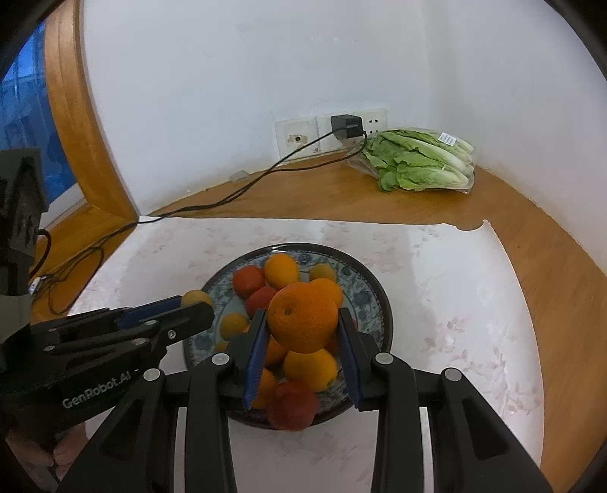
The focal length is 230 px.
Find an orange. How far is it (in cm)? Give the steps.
Location: (302, 317)
Endpoints: (272, 298), (330, 338)
Span in pixels = sqrt((330 - 272)^2 + (338 - 298)^2) = 70 px
Physical span: about 3.3 cm
Distance = focal length * physical span / span in pixels = 230 * 3.3 / 70 = 10.8 cm
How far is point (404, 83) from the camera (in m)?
0.416
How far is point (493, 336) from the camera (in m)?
0.146
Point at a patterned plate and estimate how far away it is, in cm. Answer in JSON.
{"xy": [365, 298], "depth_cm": 19.4}
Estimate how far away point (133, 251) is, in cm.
31.3
